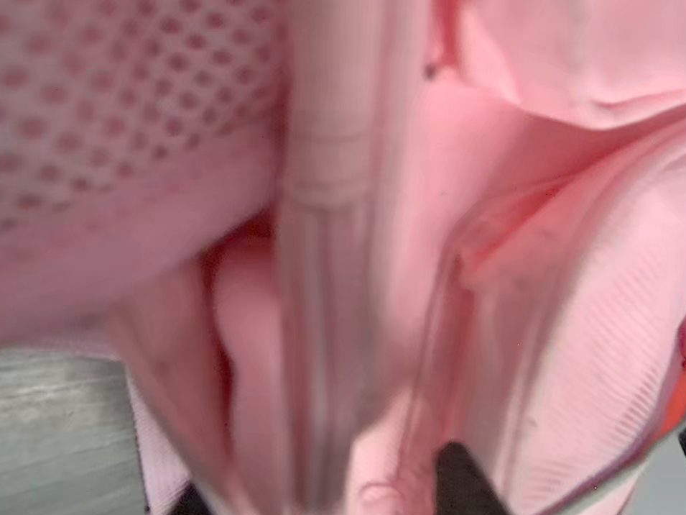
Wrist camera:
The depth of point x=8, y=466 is 108 mm.
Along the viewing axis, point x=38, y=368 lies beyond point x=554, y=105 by 23 mm.
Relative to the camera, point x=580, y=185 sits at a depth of 101 mm.
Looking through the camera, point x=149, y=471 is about 139 mm away.
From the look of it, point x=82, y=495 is 126 mm from the camera.
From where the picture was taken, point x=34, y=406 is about 107 mm away.
